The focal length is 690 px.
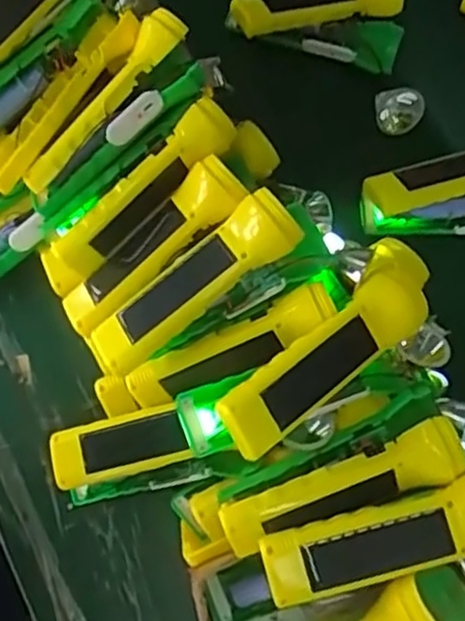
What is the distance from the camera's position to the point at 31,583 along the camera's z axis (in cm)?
57.2

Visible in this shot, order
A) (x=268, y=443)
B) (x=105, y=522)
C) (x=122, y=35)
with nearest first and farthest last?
(x=268, y=443) < (x=122, y=35) < (x=105, y=522)

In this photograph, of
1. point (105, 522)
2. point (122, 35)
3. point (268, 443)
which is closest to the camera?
point (268, 443)

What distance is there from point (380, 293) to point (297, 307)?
5.8cm

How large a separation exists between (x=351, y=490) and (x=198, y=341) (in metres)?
0.143

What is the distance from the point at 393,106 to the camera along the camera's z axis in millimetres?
663

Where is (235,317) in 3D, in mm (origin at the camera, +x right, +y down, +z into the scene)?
(2, 4, 506)

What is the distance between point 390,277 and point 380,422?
10.0 centimetres

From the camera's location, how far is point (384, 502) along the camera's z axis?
0.485m

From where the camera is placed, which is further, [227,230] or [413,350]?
[413,350]

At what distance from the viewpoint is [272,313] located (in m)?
0.499

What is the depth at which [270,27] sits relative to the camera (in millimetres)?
641

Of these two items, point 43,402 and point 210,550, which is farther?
point 43,402

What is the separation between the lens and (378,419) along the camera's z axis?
48.8 cm

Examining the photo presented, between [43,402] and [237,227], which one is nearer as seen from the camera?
[237,227]

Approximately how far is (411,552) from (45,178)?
35.2 centimetres

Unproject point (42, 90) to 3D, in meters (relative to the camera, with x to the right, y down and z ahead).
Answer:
(-0.150, -0.172, 0.515)

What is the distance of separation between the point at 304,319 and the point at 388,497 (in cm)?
12.9

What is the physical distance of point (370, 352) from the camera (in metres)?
0.483

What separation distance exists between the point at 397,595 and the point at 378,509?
0.167ft

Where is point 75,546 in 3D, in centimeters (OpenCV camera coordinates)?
(-12.9, 19.0, 57.5)

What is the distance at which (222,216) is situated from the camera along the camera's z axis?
499 mm

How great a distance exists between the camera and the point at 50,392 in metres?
0.589
